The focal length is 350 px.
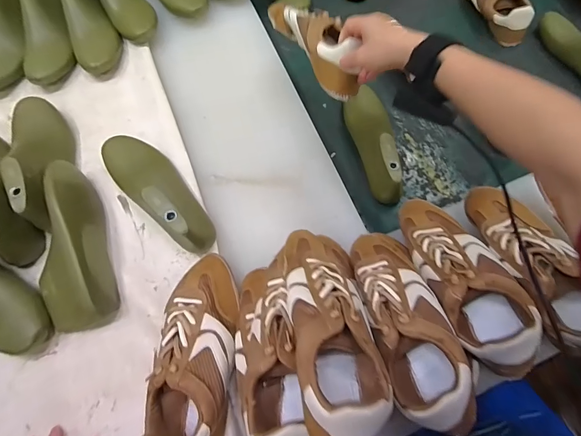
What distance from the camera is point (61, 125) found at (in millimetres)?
639

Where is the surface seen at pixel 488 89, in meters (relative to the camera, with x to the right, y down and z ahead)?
(0.172, -0.111, 0.277)

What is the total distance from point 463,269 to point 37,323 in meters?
0.557

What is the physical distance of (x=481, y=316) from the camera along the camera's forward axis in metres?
0.482

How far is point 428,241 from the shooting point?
17.65 inches

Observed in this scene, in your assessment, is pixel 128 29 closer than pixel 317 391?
No

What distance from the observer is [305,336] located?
0.331 m

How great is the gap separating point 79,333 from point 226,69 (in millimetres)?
502

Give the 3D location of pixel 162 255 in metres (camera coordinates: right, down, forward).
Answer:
(-0.193, 0.055, 0.558)

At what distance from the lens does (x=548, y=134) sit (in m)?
0.245

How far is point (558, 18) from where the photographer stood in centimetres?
66.4

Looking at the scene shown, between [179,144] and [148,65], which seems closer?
[179,144]

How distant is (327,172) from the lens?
58.0 centimetres

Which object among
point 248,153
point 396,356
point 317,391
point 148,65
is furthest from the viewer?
point 148,65

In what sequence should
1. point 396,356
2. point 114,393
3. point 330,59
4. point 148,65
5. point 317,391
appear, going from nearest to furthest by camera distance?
1. point 317,391
2. point 396,356
3. point 330,59
4. point 114,393
5. point 148,65

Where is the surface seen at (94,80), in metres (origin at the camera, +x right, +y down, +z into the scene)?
(-0.377, -0.270, 0.690)

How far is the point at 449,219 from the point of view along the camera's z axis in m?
0.477

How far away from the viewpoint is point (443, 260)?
0.422 metres

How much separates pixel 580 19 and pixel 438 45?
0.760 metres

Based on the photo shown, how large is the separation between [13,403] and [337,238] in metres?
0.474

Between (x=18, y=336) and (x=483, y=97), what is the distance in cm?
61.8

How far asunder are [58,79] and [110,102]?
0.368 ft

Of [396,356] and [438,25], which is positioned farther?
[438,25]
